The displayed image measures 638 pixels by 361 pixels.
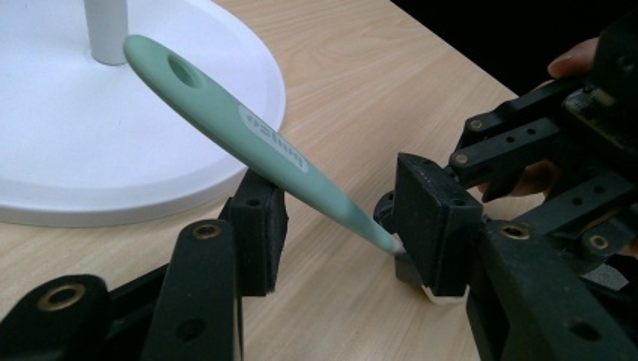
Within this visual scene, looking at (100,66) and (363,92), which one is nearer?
(100,66)

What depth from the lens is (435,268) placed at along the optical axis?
0.09 m

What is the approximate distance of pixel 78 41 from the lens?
183 mm

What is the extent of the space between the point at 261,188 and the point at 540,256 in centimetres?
6.6

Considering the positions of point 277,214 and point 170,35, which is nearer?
point 277,214

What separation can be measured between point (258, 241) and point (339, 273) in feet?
0.33

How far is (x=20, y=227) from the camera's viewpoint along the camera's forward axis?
0.13 meters

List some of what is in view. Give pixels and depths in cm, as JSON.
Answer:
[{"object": "green handle", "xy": [249, 142], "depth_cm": 8.0}]

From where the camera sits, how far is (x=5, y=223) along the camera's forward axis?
128 mm

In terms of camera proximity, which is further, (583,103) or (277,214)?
(583,103)

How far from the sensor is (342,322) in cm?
15.5

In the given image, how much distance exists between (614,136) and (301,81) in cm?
19.4

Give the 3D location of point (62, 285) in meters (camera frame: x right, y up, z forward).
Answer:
(-0.047, -0.019, 0.059)

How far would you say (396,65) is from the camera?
1.115ft

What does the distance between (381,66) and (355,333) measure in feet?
0.84

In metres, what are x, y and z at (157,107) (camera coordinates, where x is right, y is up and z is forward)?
(-0.088, 0.040, 0.177)

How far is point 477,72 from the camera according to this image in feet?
1.36

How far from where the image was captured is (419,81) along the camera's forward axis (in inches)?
13.24
